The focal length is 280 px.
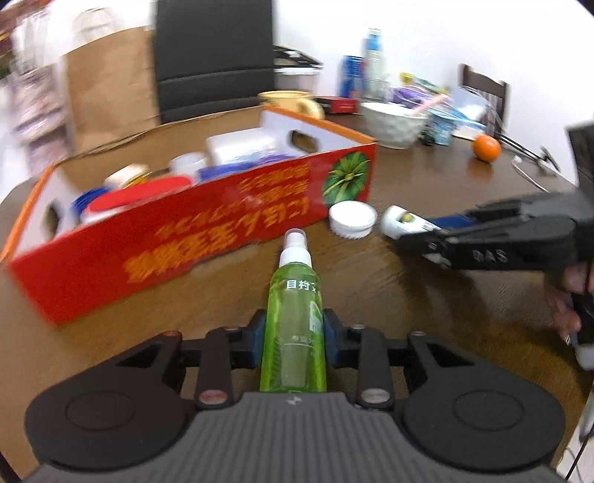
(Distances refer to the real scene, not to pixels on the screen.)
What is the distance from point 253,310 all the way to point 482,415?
0.149 meters

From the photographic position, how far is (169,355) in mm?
77

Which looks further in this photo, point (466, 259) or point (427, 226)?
point (427, 226)

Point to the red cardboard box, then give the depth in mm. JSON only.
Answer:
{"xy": [186, 238], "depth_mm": 180}

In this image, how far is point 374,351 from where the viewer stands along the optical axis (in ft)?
0.270

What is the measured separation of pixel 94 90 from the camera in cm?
38.3

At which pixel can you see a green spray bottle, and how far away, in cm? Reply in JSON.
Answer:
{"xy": [293, 316], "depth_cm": 12.8}

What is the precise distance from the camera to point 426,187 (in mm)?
331

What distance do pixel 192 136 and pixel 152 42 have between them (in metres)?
0.270

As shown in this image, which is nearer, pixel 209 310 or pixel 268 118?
pixel 209 310

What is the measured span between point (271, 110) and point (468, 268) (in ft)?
1.121

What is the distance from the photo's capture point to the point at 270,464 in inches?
1.53

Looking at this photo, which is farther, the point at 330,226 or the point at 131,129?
the point at 131,129

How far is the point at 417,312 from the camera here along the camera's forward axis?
176mm

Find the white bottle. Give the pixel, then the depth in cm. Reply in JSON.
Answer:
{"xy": [401, 219], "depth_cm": 21.8}

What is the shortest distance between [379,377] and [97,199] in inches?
11.96

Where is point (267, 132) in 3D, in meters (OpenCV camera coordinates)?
(-0.039, -0.158, 0.355)

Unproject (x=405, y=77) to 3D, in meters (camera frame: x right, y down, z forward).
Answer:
(0.335, -0.524, 0.689)

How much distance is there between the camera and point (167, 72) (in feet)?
1.343

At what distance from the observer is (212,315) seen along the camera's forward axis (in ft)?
0.564
